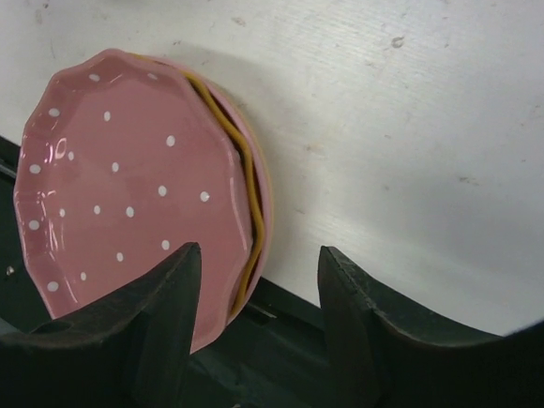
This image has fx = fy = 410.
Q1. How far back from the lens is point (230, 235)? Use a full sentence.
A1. Point (230, 235) sits 8.8 inches from the camera.

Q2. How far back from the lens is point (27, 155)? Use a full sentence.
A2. Point (27, 155) sits 11.2 inches from the camera.

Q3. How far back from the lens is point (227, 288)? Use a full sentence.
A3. Point (227, 288) sits 8.5 inches from the camera.

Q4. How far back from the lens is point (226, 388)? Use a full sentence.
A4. Point (226, 388) sits 12.5 inches from the camera.

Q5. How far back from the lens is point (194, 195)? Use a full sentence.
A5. Point (194, 195) sits 9.2 inches from the camera.

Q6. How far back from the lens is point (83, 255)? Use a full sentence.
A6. Point (83, 255) sits 11.4 inches from the camera.

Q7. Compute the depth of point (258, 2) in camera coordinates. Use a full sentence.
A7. The distance from the camera to point (258, 2) is 10.3 inches.

